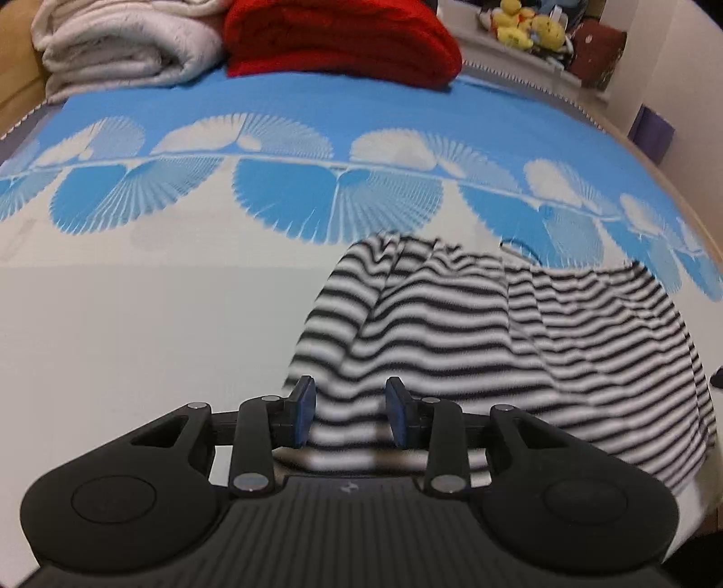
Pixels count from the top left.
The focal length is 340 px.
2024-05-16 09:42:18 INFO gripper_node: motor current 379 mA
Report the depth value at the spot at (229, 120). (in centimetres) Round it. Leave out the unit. 48
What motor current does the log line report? The log line reports a motor current of 379 mA.
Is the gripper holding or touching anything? The gripper doesn't appear to be holding anything; its fingers are open.
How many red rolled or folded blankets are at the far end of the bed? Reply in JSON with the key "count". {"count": 1}
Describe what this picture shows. A black gripper is in front of a bed with a blue and cream fan-patterned cover, where a black-and-white striped piece of clothing is spread out and folded blankets lie at the far end.
